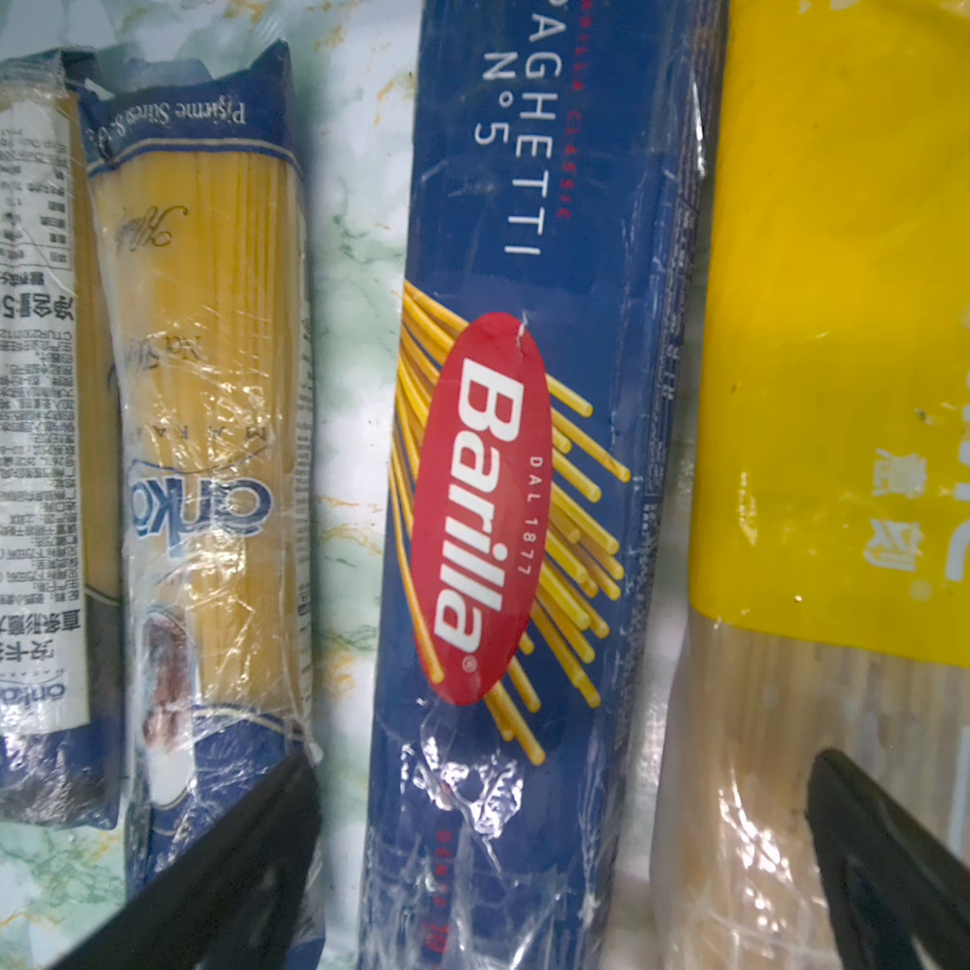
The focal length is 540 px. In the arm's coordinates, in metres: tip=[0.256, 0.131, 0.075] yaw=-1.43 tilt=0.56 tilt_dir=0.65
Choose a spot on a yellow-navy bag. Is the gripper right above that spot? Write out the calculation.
Yellow-navy bag: pixel (211, 378)
Where the gripper would land: (594, 709)
Offset right in the image ~ -0.120 m
Offset up in the image ~ 0.078 m
Image right, in the arm's axes = (cos(yaw), sin(yaw)) = (cos(-1.43), sin(-1.43)) = (0.140, -0.990)
Image up, in the arm's axes = (-sin(yaw), cos(yaw)) = (0.990, 0.140)
Move = offset right * image right + offset up * image up = -0.120 * (0.140, -0.990) + 0.078 * (0.990, 0.140) = (0.060, 0.130) m
Target = tip + move = (0.256, 0.131) + (0.060, 0.130) = (0.316, 0.261) m
Distance to move = sqrt(0.060**2 + 0.130**2) = 0.143 m
Lined up (within 0.02 m)? 0.143 >= 0.02, so no
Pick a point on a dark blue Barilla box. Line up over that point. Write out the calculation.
Dark blue Barilla box: pixel (540, 211)
Where the gripper would land: (594, 709)
Offset right in the image ~ -0.012 m
Offset up in the image ~ 0.107 m
Image right, in the arm's axes = (cos(yaw), sin(yaw)) = (cos(-1.43), sin(-1.43)) = (0.140, -0.990)
Image up, in the arm's axes = (-sin(yaw), cos(yaw)) = (0.990, 0.140)
Move = offset right * image right + offset up * image up = -0.012 * (0.140, -0.990) + 0.107 * (0.990, 0.140) = (0.104, 0.027) m
Target = tip + move = (0.256, 0.131) + (0.104, 0.027) = (0.360, 0.158) m
Distance to move = sqrt(0.104**2 + 0.027**2) = 0.107 m
Already lined up (within 0.02 m)? 0.107 >= 0.02, so no
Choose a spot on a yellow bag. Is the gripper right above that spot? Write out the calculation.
Yellow bag: pixel (875, 336)
Where the gripper would land: (594, 709)
Offset right in the image ~ 0.057 m
Offset up in the image ~ 0.076 m
Image right, in the arm's axes = (cos(yaw), sin(yaw)) = (cos(-1.43), sin(-1.43)) = (0.140, -0.990)
Image up, in the arm's axes = (-sin(yaw), cos(yaw)) = (0.990, 0.140)
Move = offset right * image right + offset up * image up = 0.057 * (0.140, -0.990) + 0.076 * (0.990, 0.140) = (0.083, -0.046) m
Target = tip + move = (0.256, 0.131) + (0.083, -0.046) = (0.339, 0.085) m
Distance to move = sqrt(0.083**2 + (-0.046)**2) = 0.095 m
Lined up (within 0.02 m)? 0.095 >= 0.02, so no
